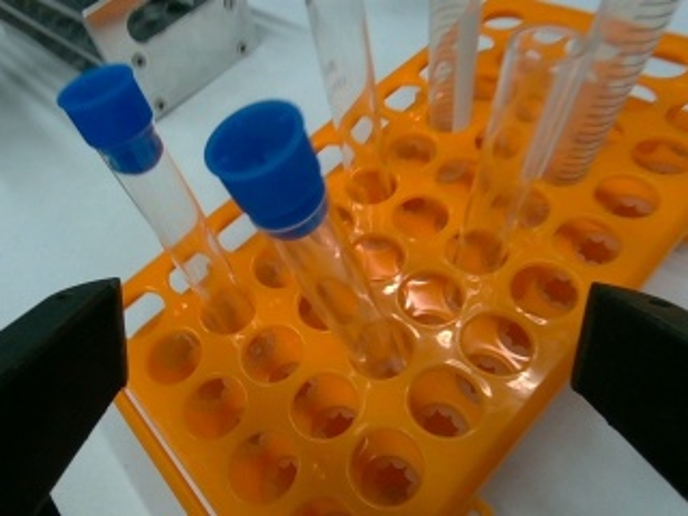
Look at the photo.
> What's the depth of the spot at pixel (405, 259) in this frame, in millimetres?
The spot at pixel (405, 259) sits about 151mm away.
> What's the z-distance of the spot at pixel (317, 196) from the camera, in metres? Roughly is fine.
Looks like 0.07m.
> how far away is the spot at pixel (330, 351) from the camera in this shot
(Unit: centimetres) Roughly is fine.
It's about 14cm away.
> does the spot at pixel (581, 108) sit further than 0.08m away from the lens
yes
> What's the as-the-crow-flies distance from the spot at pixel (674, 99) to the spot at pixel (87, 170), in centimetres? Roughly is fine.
That's roughly 29cm.
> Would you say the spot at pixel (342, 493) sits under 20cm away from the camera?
yes
